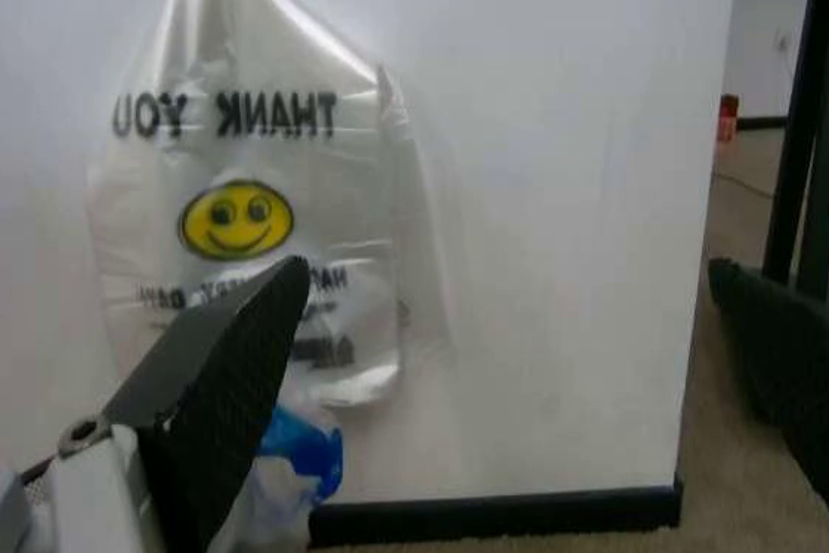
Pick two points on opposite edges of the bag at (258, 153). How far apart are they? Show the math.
Real span ~ 29.6 cm
Edges: (97, 150), (391, 157)
Span in the image = sqrt((391 - 97)**2 + (157 - 150)**2) = 294 px
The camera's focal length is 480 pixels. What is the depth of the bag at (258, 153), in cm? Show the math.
Depth = focal length * real span / span in the image = 480 * 29.6 / 294 = 48.3 cm
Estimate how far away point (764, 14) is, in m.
2.33
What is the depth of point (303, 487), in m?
0.42
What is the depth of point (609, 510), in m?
0.65
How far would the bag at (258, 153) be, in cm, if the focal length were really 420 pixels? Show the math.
Depth = focal length * real span / span in the image = 420 * 29.6 / 294 = 42.3 cm
